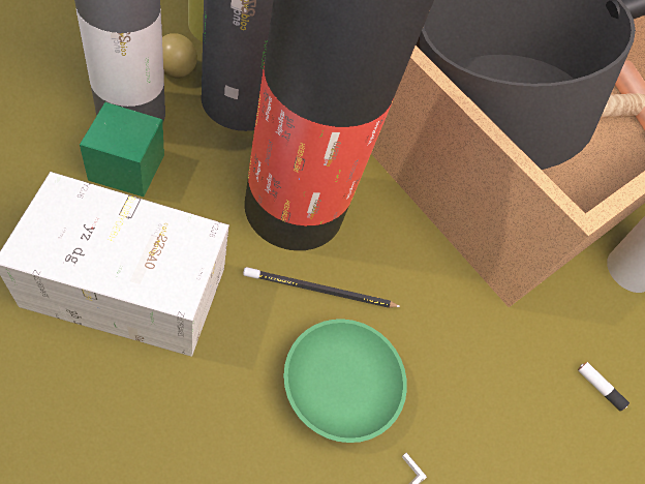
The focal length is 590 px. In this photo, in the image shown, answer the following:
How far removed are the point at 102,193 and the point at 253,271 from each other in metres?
0.128

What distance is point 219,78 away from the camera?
0.501 m

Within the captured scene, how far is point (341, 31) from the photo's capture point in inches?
11.95

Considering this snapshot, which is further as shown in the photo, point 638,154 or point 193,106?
point 638,154

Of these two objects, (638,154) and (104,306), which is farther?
(638,154)

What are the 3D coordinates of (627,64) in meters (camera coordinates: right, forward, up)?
(0.351, 0.672, 0.204)

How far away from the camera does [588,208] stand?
58.1 centimetres

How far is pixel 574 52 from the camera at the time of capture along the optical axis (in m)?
0.557

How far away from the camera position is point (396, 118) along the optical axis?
51.2 centimetres

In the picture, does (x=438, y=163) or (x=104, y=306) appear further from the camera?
(x=438, y=163)

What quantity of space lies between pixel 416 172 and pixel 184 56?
0.776 feet

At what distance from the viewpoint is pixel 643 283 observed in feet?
1.722

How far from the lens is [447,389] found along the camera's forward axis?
45.6cm

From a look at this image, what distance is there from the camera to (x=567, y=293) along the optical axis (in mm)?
526

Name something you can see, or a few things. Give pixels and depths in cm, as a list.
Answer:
- block [123, 149]: 45.4 cm
- ball [178, 55]: 53.6 cm
- pot [535, 56]: 59.0 cm
- bowl [345, 381]: 44.0 cm

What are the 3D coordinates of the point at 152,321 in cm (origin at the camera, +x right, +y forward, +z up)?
(-11.3, 38.9, -5.2)

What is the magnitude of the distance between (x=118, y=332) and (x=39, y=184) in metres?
0.151

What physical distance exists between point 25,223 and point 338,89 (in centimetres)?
22.2
